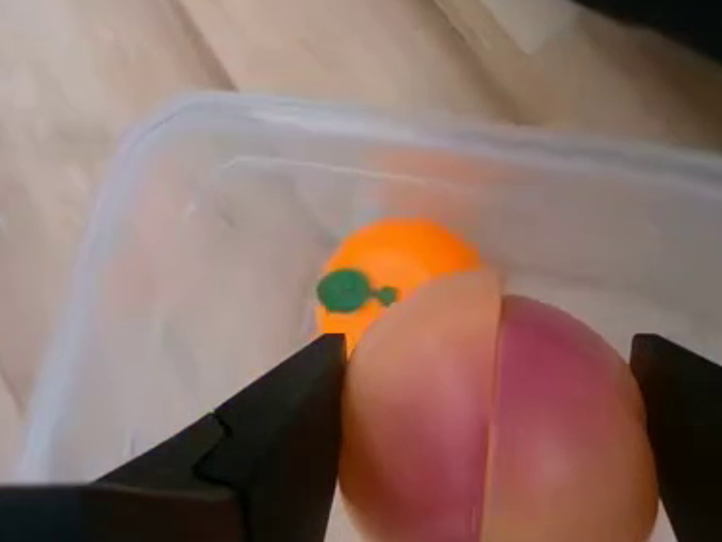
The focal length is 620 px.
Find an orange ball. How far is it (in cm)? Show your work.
Position in the image: (399, 251)
Endpoints: (317, 315), (447, 230)
Size in the image = √((447 − 317)² + (315 − 230)²) = 155 px
Real size ≈ 4.4 cm
Distance from the camera = focal length × real size / size in the image = 620 × 4.4 / 155 = 17.6 cm
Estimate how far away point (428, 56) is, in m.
0.232
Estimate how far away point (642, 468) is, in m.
0.089
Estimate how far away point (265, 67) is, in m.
0.243
